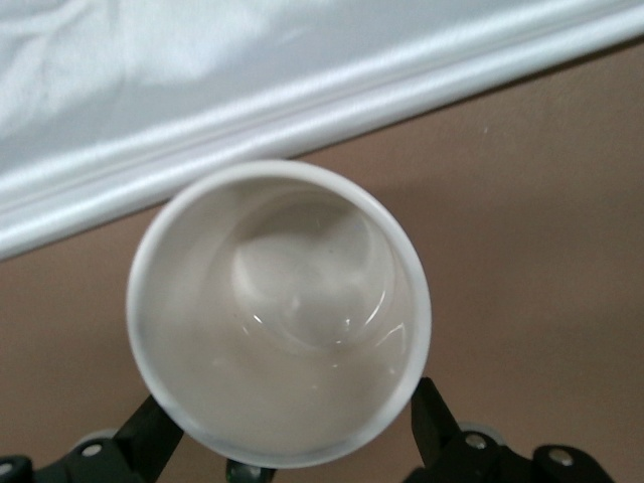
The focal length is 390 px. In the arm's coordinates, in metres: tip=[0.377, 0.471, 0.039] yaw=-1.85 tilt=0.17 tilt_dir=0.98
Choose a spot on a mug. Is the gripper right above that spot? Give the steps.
Mug: pixel (281, 312)
Spot straight below the gripper: (298, 384)
Offset right in the image ≈ -0.013 m
Offset up in the image ≈ 0.024 m
Image right, in the arm's axes = (cos(yaw), sin(yaw)) = (cos(-1.85), sin(-1.85)) = (-0.276, -0.961)
Image up, in the arm's axes = (-sin(yaw), cos(yaw)) = (0.961, -0.276)
Move = offset right × image right + offset up × image up = -0.013 × (-0.276, -0.961) + 0.024 × (0.961, -0.276) = (0.027, 0.006) m
Goal = tip + move = (0.377, 0.471) + (0.027, 0.006) = (0.404, 0.477) m
Distance to move = √(0.027² + 0.006²) = 0.028 m
Lined up (within 0.02 m)? 0.028 ≥ 0.02, so no
